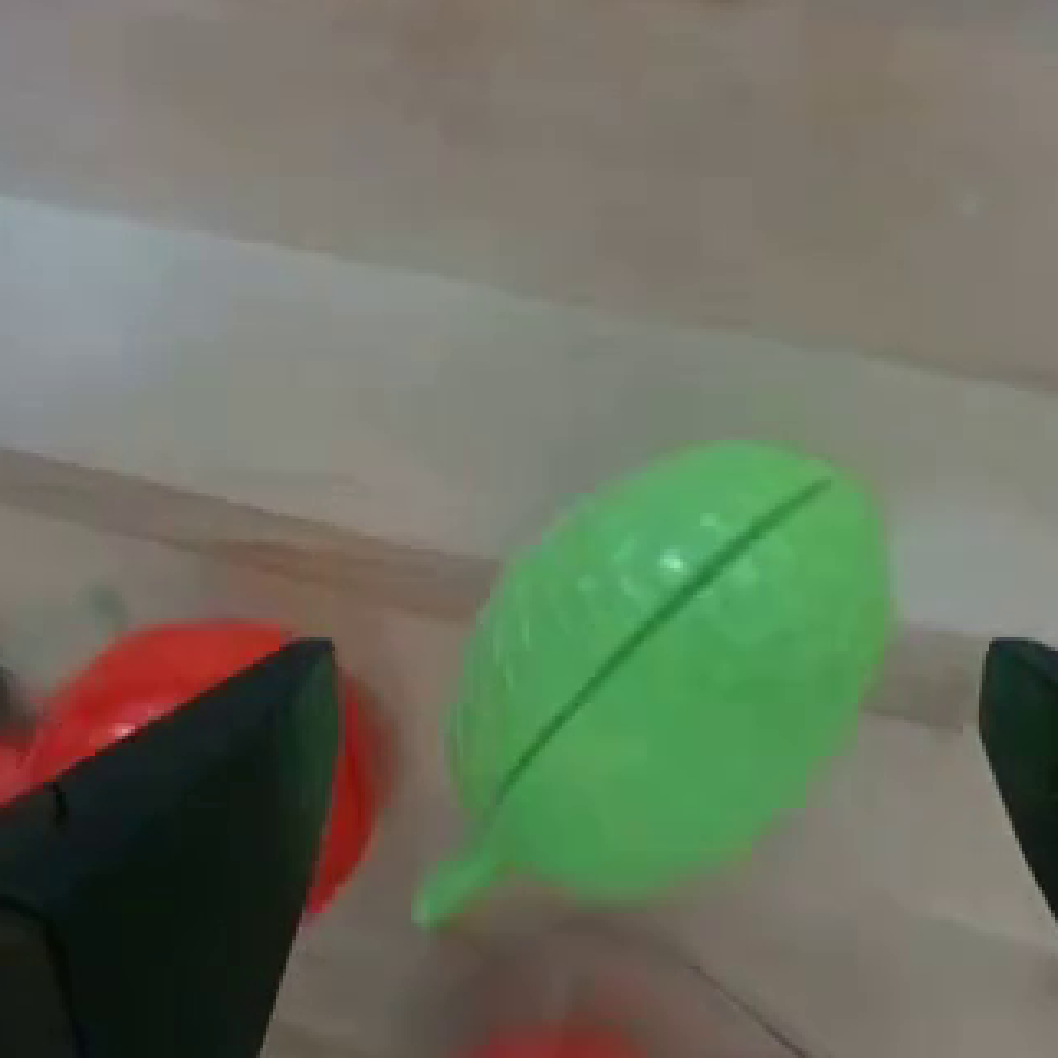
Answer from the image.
[request] The green fruit at pixel (678, 642) width? No need to be exact. Don't use digits.
[reply] fifty-one millimetres
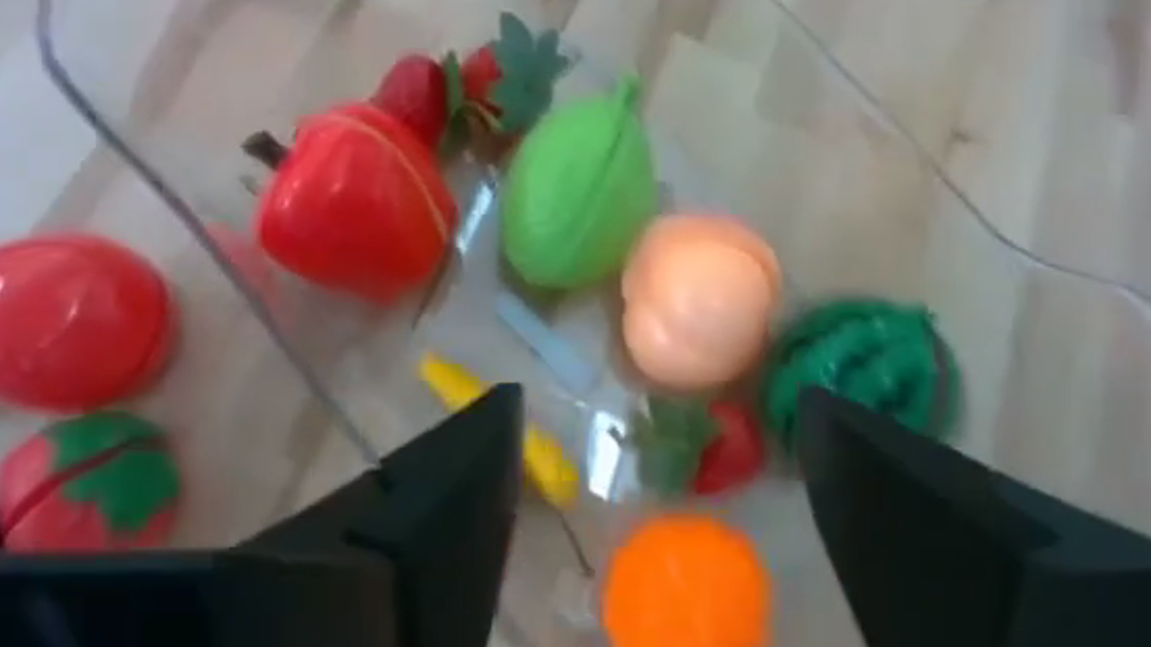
[request] The red fruit at pixel (731, 462) width? No need to be exact. Don't use digits.
[reply] twenty millimetres
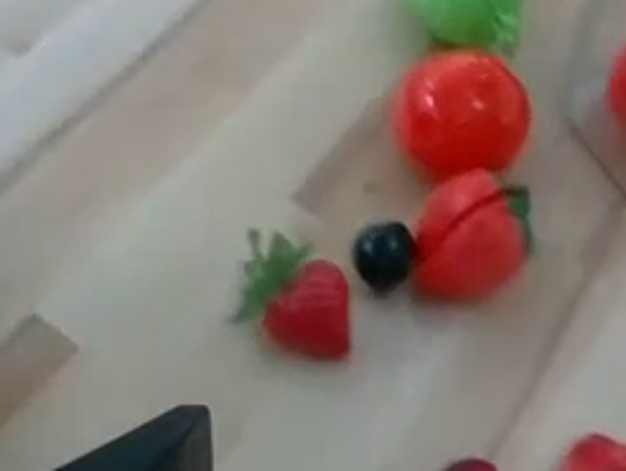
[request] The strawberry at pixel (293, 291) width? No need to be exact. Don't use digits.
[reply] thirty-seven millimetres
